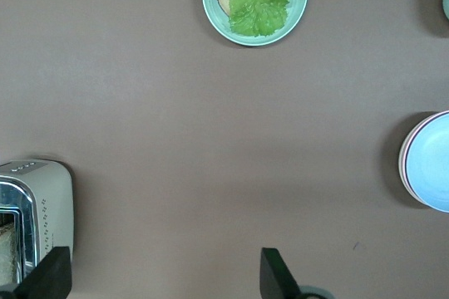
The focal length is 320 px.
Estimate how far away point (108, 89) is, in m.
0.648
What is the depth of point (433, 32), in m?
0.626
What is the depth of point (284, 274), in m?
0.123
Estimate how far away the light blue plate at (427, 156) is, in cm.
63.6
